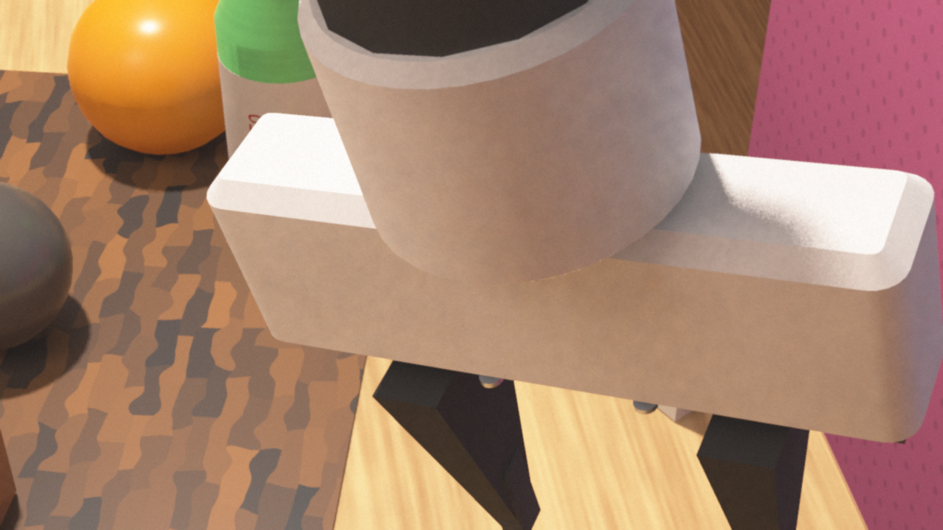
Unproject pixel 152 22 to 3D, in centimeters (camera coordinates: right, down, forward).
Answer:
(-13.7, -10.4, 69.0)

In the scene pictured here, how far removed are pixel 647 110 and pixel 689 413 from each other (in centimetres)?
37.1

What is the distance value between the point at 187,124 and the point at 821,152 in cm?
47.2

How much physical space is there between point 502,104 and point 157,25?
0.470 m

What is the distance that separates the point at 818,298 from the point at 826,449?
35.1cm

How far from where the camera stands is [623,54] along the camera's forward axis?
252 mm

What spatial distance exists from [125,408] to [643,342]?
1.185ft

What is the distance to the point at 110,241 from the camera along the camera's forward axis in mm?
691

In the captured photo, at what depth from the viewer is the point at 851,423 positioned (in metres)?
0.289

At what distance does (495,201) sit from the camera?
261mm

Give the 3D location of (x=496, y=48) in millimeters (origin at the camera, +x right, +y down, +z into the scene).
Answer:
(4, -33, 244)

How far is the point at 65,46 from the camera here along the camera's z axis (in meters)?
0.810

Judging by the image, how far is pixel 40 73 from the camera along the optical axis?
78.7cm

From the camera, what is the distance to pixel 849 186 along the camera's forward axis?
0.903 ft

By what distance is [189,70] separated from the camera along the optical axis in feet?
2.267

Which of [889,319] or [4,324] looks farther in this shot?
[4,324]

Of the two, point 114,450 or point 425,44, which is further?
point 114,450

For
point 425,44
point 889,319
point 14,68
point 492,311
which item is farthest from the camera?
point 14,68

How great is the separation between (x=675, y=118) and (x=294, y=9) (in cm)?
36.1

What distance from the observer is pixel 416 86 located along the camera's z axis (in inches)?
9.73

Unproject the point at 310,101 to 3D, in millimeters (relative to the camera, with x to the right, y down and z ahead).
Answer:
(-63, -64, 632)

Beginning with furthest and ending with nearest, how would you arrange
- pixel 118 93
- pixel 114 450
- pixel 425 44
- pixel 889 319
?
1. pixel 118 93
2. pixel 114 450
3. pixel 889 319
4. pixel 425 44

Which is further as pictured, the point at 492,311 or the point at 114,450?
the point at 114,450
